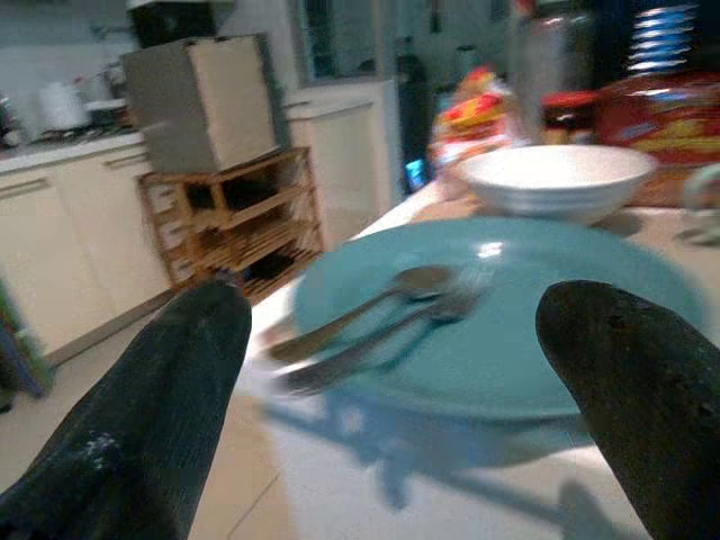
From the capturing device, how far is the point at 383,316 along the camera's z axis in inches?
11.16

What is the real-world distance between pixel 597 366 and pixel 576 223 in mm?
301

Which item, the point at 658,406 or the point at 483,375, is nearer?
the point at 658,406

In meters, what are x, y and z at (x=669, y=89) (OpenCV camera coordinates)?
(0.285, -0.160, 0.418)

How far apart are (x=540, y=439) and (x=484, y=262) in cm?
15.6

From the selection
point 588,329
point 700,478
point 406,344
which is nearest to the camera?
point 700,478

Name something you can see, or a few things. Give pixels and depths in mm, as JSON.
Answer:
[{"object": "spoon", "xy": [371, 304], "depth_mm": 271}, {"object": "fork", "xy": [452, 305], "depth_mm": 286}]

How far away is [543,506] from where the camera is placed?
0.204m

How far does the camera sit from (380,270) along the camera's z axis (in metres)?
0.335

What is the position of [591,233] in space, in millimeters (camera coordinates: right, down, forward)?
(154, -21, 302)

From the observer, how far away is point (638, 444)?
7.2 cm

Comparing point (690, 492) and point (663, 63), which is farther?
point (663, 63)

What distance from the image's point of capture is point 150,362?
0.225ft

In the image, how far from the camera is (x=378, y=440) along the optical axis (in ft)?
0.775

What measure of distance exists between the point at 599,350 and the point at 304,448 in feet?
0.775

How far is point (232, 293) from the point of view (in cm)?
9.5

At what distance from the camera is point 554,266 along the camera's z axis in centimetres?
30.7
